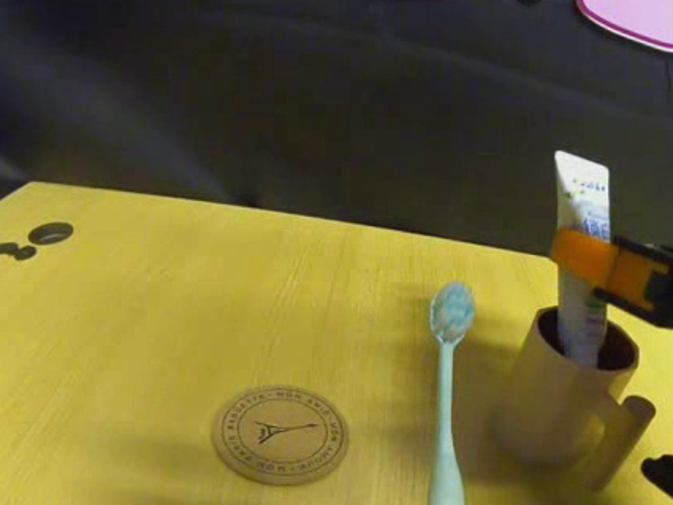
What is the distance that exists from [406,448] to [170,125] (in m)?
0.450

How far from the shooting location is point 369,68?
1.578 feet

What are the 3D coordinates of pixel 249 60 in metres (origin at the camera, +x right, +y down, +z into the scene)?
(-0.097, -0.221, 0.483)

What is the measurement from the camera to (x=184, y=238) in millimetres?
522

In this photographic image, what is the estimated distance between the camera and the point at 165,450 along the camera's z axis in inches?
10.89

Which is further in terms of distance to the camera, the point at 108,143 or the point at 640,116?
the point at 108,143

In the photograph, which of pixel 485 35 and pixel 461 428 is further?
pixel 485 35

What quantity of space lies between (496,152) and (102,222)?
443mm

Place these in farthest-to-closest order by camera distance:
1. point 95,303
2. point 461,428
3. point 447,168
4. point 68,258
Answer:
point 447,168
point 68,258
point 95,303
point 461,428

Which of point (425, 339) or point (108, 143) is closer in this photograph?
point (425, 339)

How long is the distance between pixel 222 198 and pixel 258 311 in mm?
232

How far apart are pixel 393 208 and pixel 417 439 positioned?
13.37 inches

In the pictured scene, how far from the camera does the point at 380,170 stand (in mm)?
555

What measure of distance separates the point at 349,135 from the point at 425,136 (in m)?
0.081

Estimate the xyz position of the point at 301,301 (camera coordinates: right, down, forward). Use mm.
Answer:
(-31, 48, 444)

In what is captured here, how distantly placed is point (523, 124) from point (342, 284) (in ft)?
0.880

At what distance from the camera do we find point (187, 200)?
1.991 ft

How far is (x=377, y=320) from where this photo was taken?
42.9 centimetres

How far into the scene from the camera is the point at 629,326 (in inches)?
17.59

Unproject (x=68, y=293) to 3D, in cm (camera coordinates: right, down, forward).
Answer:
(-24.2, 3.3, 40.9)

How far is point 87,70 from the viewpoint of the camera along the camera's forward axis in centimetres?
49.0

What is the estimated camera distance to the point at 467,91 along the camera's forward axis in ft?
1.588

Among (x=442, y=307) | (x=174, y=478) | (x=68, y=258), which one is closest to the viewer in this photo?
(x=442, y=307)
